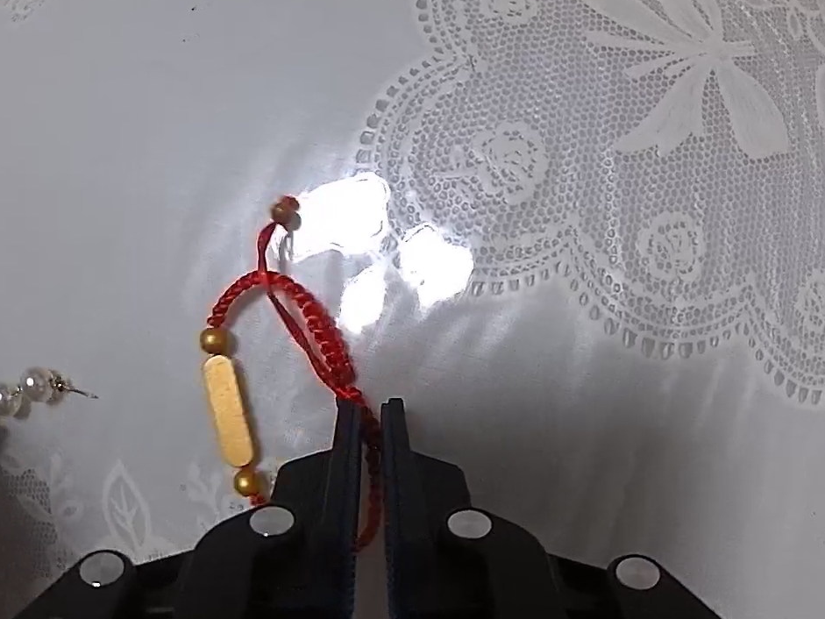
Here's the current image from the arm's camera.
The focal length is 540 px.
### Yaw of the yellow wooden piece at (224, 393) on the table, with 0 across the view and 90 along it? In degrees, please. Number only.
74

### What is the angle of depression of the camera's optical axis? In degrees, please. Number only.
84

